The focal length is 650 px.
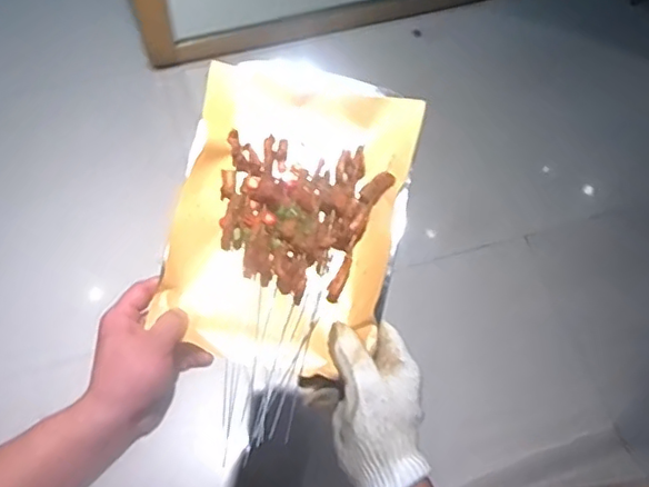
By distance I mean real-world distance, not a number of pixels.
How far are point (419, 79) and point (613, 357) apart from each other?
3.119 ft

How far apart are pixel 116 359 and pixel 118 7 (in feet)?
6.23

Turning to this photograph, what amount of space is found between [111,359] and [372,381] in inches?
7.90

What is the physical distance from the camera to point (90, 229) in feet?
6.47

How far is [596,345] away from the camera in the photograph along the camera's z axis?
159.2 centimetres

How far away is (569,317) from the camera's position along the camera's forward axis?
165.0 centimetres

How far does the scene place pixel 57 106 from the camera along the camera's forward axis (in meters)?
2.08

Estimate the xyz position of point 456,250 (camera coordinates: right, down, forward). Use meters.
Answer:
(0.355, 0.020, 1.797)

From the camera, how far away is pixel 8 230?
197.7 cm

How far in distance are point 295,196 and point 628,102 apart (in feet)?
5.26

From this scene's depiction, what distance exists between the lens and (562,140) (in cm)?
182.3

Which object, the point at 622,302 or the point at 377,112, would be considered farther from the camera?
the point at 622,302

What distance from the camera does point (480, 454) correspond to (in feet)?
5.27

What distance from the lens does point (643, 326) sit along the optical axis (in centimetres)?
155.5

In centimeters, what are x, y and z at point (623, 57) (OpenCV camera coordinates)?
(88.0, -54.9, 200.4)

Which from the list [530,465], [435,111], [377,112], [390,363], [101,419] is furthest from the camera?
[435,111]

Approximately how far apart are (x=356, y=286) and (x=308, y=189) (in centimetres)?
9.4

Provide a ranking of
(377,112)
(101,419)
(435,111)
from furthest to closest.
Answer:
(435,111), (377,112), (101,419)

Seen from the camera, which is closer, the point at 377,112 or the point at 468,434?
the point at 377,112

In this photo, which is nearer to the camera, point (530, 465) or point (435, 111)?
point (530, 465)

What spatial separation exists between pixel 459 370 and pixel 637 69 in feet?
3.38

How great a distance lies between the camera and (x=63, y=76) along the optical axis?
209.0 cm

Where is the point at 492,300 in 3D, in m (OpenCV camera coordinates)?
(0.438, 0.150, 1.739)
